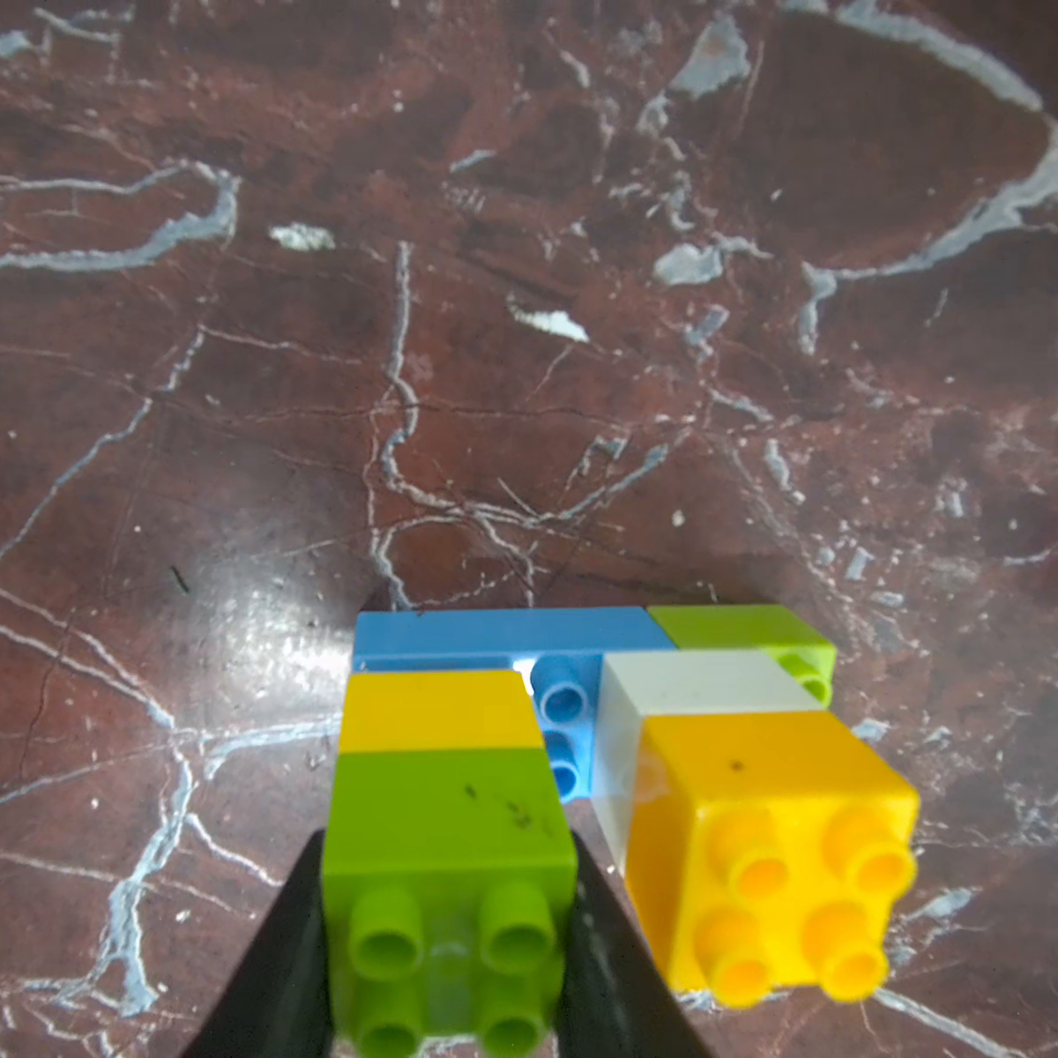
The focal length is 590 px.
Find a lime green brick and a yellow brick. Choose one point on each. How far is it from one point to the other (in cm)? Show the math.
Lime green brick: at (451, 861), depth: about 7.3 cm
Yellow brick: at (405, 711), depth: about 9.8 cm
Gap across the image: about 1.2 cm
Depth gap = 9.8 - 7.3 = 2.5 cm
Total distance = sqrt(gap across the image^2 + depth gap^2) = sqrt(1.2^2 + 2.5^2) = 2.8 cm
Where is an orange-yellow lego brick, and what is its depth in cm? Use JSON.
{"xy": [769, 861], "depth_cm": 8.2}
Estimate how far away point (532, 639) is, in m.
0.119
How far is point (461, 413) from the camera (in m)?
0.120
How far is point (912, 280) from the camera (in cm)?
11.8
